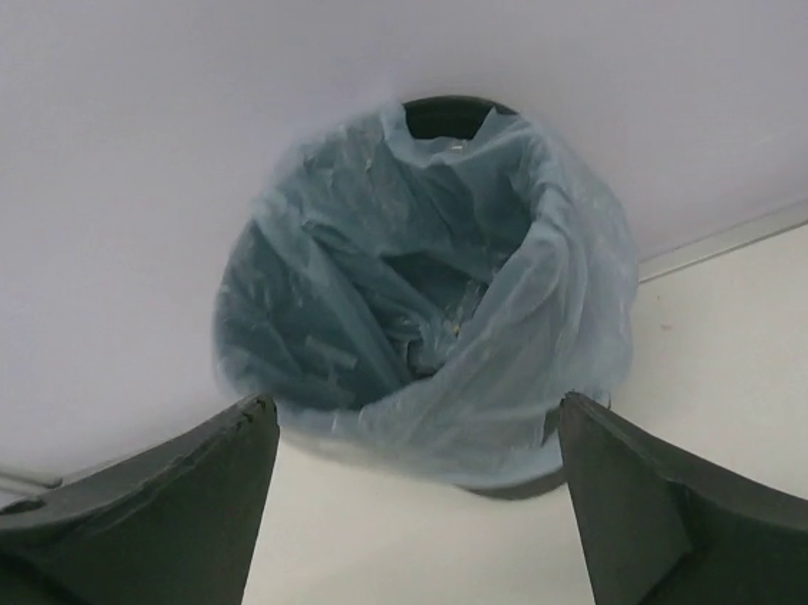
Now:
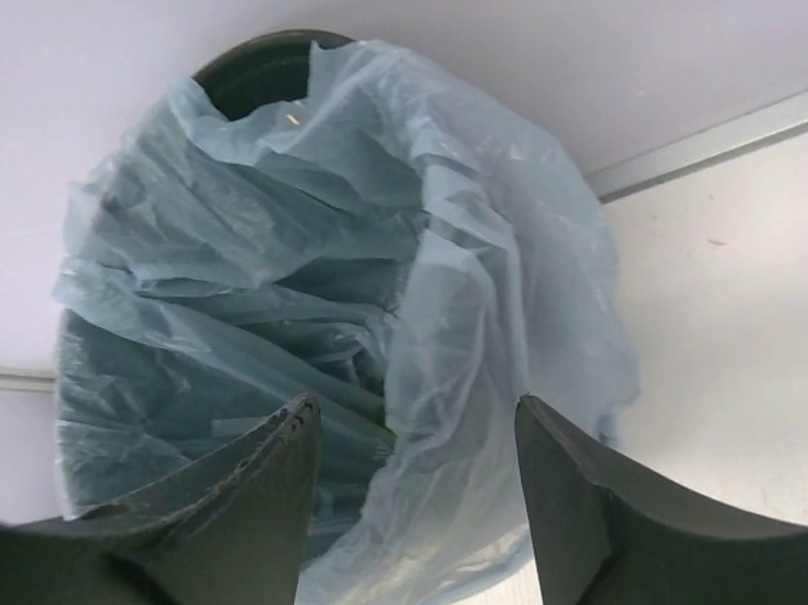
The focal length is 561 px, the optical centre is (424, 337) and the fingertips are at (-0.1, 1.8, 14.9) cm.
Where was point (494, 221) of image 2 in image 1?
[576, 232]
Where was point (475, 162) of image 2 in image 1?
[572, 199]
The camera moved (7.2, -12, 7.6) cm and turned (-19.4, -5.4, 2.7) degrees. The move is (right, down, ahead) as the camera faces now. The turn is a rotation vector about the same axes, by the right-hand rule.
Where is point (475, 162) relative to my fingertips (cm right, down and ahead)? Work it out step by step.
Match in image 1: (572, 199)
Lens distortion: small
Without the rotation = (572, 199) rotated by (19.4, 5.4, -2.7) degrees = (648, -50)
Shift in y = -50 - 162 = -212 px
Pixels from centre = -50 - 337 = -387 px
Depth = (focal length * move down - pixels from centre * move ahead) / shift = (561 * (-12) - (-387) * 7.6) / (-212) = (-6732 - (-2941.2)) / (-212) = -3790.8 / (-212) = 17.9 cm
Right of the camera = (x - centre x) * depth / focal length = (475 - 424) * 17.9 / 561 = 1.6 cm
Down from the camera = (y - centre y) * depth / focal length = (162 - 337) * 17.9 / 561 = -5.6 cm
From the fingertips = (right, down, depth) - fingertips = (1.6, -5.6, 17.9) - (-0.1, 1.8, 14.9) = (1.7, -7.4, 3.0) cm
Is that point where the fingertips would close? no
